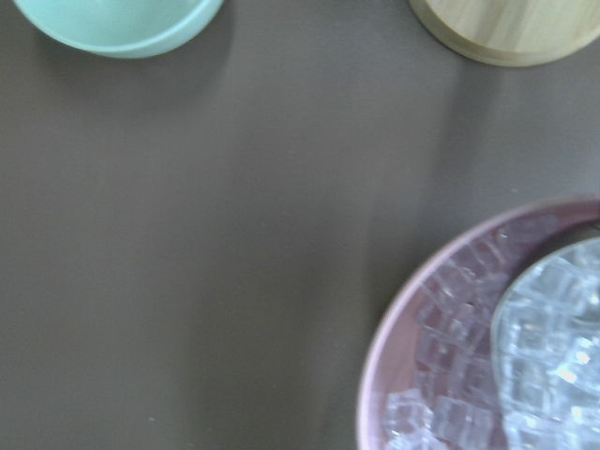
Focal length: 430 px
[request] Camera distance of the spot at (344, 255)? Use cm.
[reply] The camera is 28.8 centimetres from the spot at (344, 255).
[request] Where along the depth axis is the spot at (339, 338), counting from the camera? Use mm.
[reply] The depth is 289 millimetres.
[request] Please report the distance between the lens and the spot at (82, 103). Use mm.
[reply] Around 297 millimetres.
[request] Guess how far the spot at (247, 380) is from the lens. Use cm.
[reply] 29.4 centimetres, roughly.
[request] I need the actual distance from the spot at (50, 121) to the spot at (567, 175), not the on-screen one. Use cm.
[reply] approx 34.7 centimetres
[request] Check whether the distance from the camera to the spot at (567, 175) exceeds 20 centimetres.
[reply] Yes
